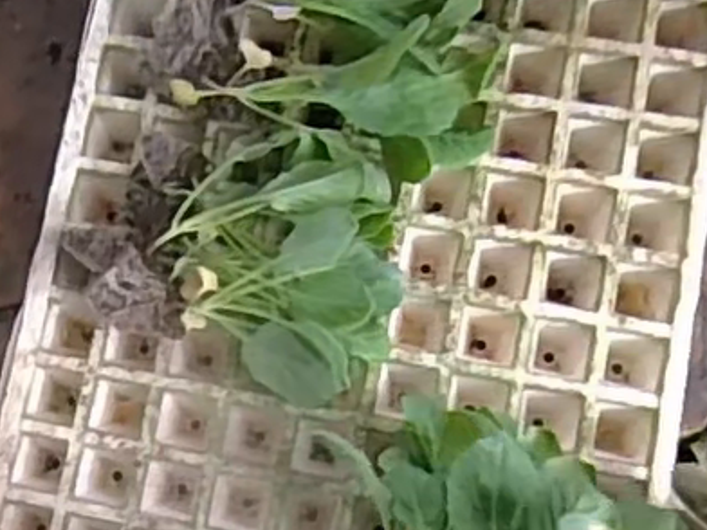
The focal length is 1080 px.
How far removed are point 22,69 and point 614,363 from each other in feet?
1.22

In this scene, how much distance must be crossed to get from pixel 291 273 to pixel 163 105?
12.6 cm

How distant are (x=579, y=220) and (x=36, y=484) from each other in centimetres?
32.2

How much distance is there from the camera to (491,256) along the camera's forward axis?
1.883ft

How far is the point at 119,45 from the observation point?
584 millimetres

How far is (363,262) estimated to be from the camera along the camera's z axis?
529mm

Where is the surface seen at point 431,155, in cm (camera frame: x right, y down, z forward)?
(3.9, -5.5, 56.1)

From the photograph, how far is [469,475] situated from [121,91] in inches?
11.22

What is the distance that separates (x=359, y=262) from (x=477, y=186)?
81 millimetres

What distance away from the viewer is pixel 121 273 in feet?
1.66

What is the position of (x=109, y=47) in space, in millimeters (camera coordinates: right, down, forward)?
(-134, -119, 586)

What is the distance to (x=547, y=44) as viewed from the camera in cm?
58.8

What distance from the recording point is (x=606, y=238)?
1.866 ft

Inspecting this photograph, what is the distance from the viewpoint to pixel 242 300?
20.67 inches

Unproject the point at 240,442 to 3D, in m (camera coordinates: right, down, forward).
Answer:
(-0.059, 0.093, 0.559)

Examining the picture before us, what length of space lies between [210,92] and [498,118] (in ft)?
0.49

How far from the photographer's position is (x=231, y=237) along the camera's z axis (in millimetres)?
544

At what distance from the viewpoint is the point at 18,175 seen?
61.5 cm
